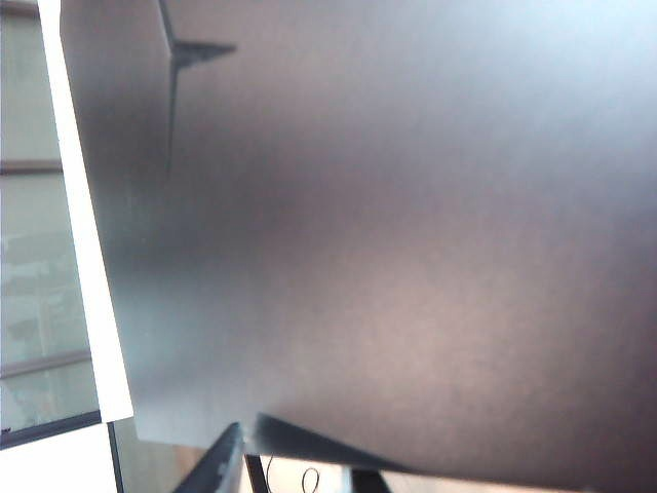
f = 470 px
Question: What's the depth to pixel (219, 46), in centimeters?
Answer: 10.9 cm

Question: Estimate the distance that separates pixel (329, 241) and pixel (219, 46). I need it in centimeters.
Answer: 5.7 cm

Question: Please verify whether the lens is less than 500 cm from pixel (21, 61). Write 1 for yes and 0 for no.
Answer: 1

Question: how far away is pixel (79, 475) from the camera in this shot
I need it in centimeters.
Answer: 105.4 cm

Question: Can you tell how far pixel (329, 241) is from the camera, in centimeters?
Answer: 8.5 cm

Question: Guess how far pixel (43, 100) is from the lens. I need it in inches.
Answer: 84.8 in

